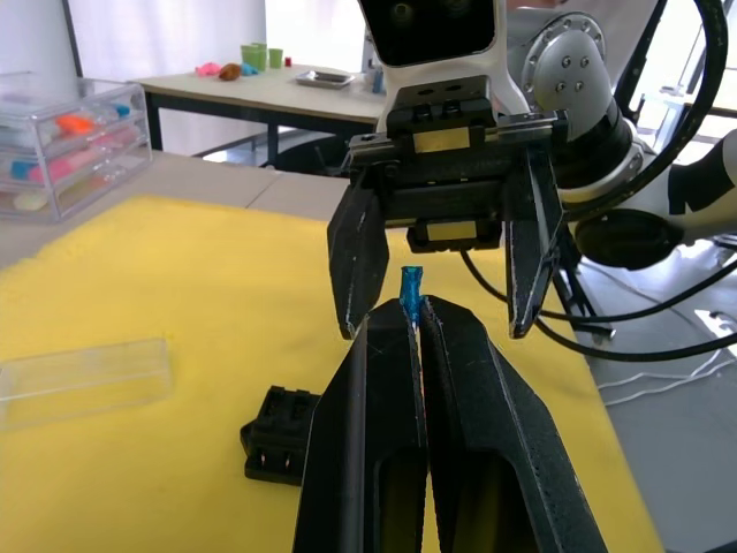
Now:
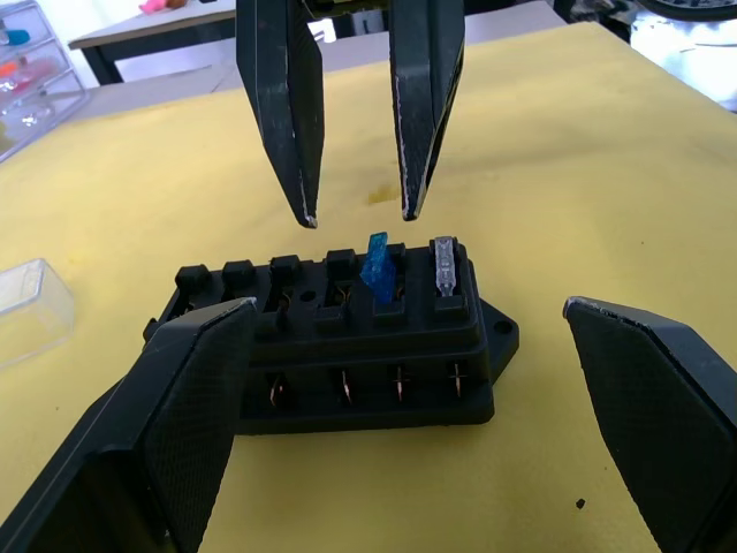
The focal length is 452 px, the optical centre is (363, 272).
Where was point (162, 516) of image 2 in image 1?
on the gripper
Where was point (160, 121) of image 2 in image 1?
[221, 222]
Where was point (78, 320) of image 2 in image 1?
[175, 384]
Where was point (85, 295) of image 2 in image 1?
[177, 366]
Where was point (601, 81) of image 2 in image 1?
hidden
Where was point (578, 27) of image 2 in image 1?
hidden
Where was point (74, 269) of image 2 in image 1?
[166, 341]
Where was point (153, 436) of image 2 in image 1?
on the gripper
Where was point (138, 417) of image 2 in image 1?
on the gripper
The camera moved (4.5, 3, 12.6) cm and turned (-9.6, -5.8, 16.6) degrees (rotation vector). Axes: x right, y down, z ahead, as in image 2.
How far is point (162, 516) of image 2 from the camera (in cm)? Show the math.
In image 1: it moves with the camera, so can't triangulate
Estimated depth ≈ 6.1 cm
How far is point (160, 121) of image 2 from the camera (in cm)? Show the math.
In image 1: (221, 222)
Lens distortion: small
Without the rotation = (221, 222) rotated by (9.6, 5.8, -16.6) degrees = (247, 183)
Parallax in x = 247 − 160 = 87 px
Pixels from centre = 247 − 363 = -116 px
Depth = (focal length × move right − pixels from centre × move ahead) ÷ parallax = (452 × 4.5 − (-116) × 12.6) ÷ 87 = (2034 − (-1461.6)) ÷ 87 = 3495.6 ÷ 87 = 40.2 cm
